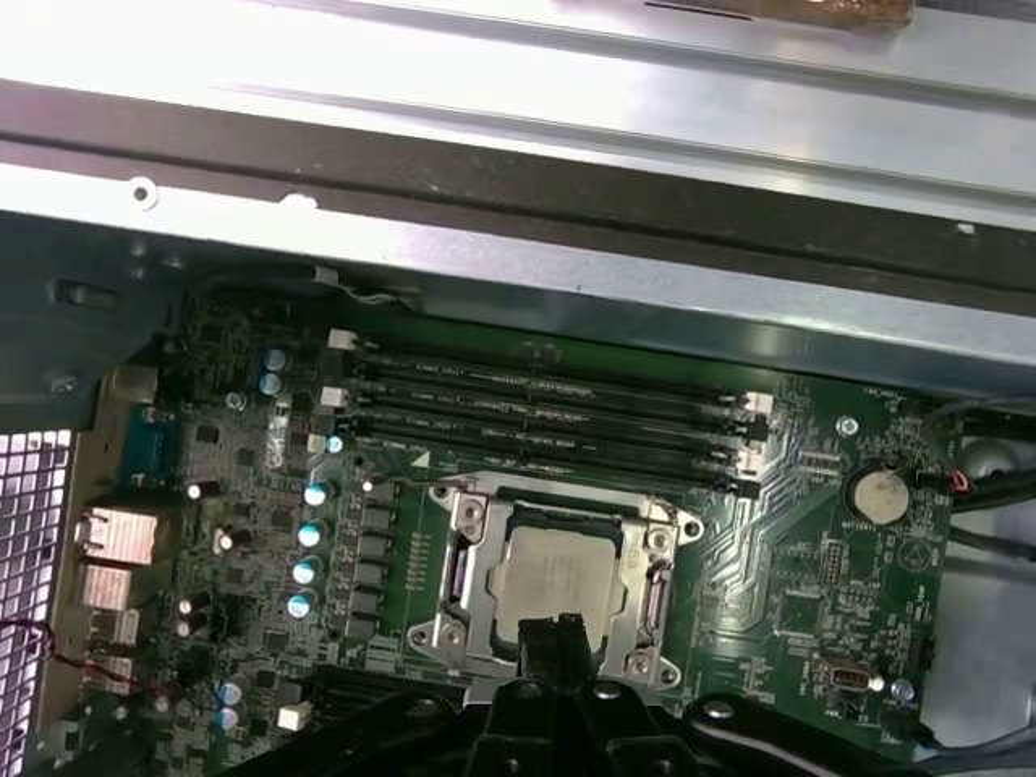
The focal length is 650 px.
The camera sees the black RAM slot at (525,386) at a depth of 238 mm.
